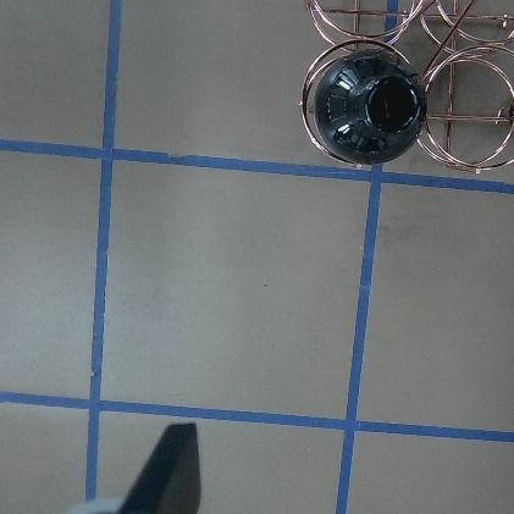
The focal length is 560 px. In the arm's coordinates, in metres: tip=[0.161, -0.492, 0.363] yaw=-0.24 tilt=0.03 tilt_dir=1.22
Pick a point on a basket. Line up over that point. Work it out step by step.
Basket: at (469, 4)
Where the gripper would land: (338, 262)
Error right in the picture ≈ 0.119 m
Error up in the picture ≈ 0.229 m
Picture right, in the arm's axes = (cos(yaw), sin(yaw)) = (cos(-0.24), sin(-0.24)) = (0.971, -0.238)
Picture up, in the arm's axes = (-sin(yaw), cos(yaw)) = (0.238, 0.971)
Move = error right · picture right + error up · picture up = 0.119 · (0.971, -0.238) + 0.229 · (0.238, 0.971) = (0.170, 0.194) m
Target = tip + move = (0.161, -0.492) + (0.170, 0.194) = (0.331, -0.298) m
Distance to move = √(0.170² + 0.194²) = 0.258 m
Lined up to begin with (within 0.02 m)? 0.258 ≥ 0.02, so no
